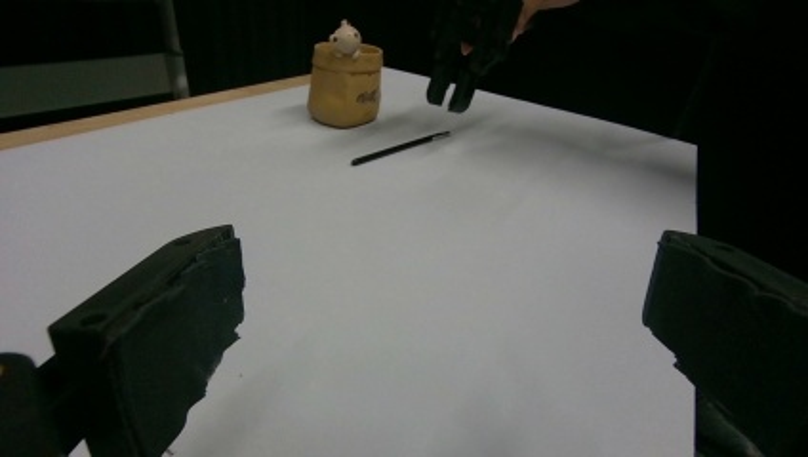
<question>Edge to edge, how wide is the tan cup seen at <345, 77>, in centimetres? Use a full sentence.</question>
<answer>A gripper closing on the tan cup seen at <345, 77> needs an opening of about 7.4 cm.</answer>
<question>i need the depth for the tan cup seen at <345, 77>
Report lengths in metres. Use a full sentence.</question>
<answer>The distance from the camera to the tan cup seen at <345, 77> is 0.429 m.</answer>
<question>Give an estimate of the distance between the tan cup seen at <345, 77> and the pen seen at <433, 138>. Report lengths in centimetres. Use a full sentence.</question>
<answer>The direct distance between the tan cup seen at <345, 77> and the pen seen at <433, 138> works out to 11.2 cm.</answer>
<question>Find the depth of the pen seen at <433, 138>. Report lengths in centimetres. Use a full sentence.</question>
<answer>The pen seen at <433, 138> appears at a camera distance of 45.5 cm.</answer>
